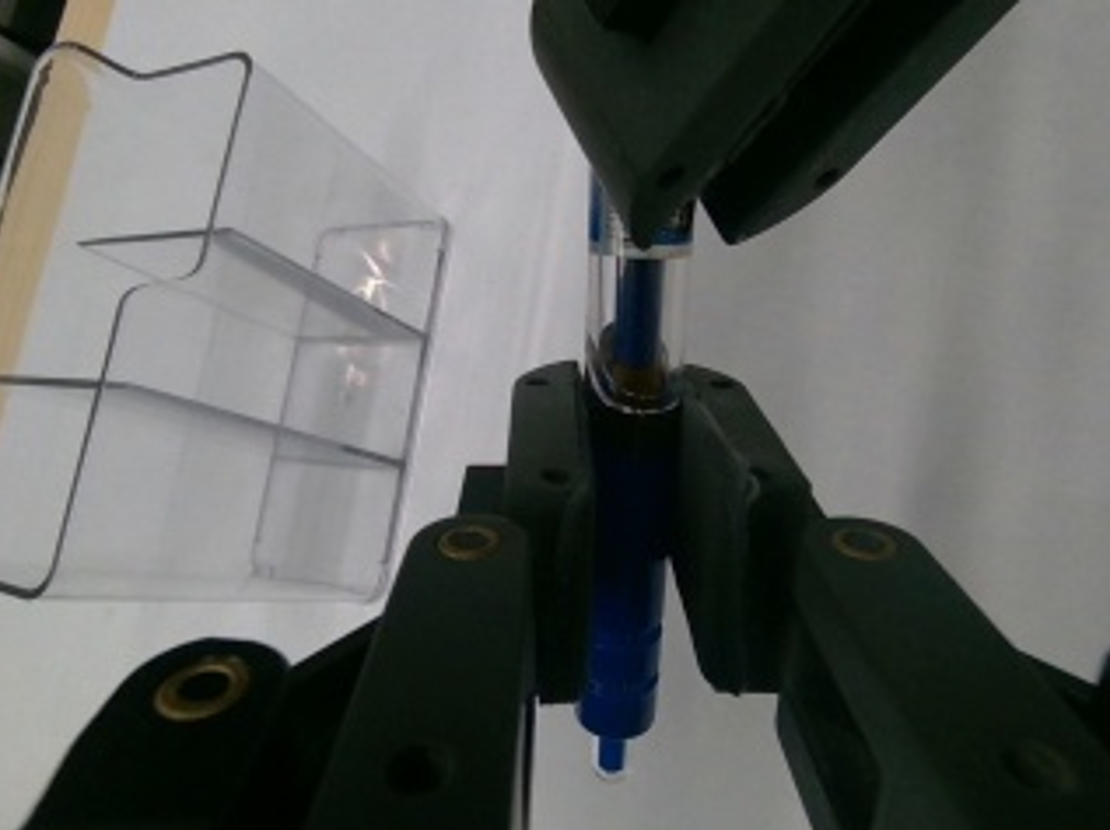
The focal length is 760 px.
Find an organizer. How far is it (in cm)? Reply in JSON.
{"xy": [180, 379], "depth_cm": 16.4}
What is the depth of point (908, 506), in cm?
17.7
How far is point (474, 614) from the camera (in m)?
0.063
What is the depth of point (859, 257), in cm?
19.5
